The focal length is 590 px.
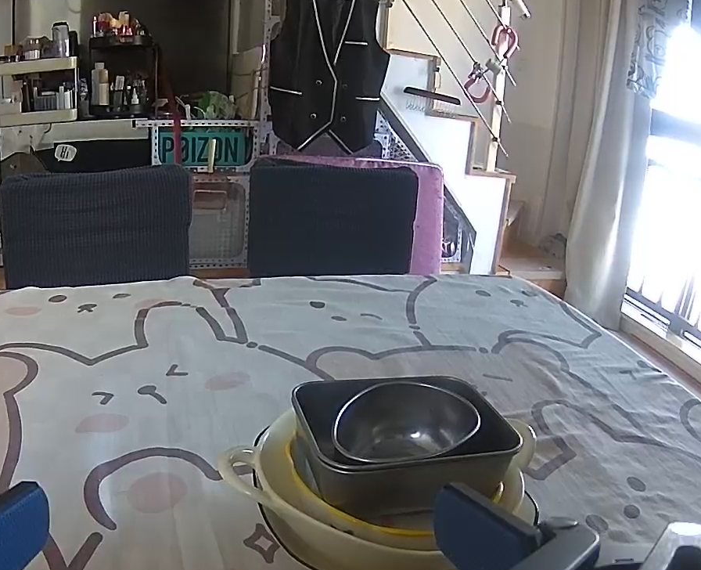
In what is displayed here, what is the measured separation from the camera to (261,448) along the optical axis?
37.6 cm

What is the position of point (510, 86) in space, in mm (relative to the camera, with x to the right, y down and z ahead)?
(875, -1052, 2910)

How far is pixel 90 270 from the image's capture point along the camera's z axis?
108.7cm

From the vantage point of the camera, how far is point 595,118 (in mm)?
2828

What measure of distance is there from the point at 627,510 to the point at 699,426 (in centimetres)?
22.6

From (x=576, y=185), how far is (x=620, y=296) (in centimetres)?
64.4

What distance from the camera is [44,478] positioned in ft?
1.269

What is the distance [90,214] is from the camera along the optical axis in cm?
105.4

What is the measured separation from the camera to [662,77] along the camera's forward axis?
6.522 feet

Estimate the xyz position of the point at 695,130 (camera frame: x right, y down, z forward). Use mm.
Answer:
(1771, -811, 2519)

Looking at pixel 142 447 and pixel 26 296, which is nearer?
pixel 142 447

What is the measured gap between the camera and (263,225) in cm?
128.2

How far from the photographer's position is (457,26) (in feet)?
7.675

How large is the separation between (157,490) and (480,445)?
0.780 feet

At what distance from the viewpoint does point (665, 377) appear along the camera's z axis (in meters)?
0.688

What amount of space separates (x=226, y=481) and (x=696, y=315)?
116.24 inches

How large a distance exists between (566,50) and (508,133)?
0.652 metres

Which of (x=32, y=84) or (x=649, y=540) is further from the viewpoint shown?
(x=32, y=84)

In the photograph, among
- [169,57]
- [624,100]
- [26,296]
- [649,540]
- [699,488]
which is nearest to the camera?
[649,540]

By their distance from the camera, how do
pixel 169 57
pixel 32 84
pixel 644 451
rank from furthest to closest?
pixel 169 57 > pixel 32 84 > pixel 644 451

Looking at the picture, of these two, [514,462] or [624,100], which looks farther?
[624,100]

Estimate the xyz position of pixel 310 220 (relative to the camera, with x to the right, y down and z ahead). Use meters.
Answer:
(-0.086, -0.144, 1.301)

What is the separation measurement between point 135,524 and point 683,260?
3054 mm
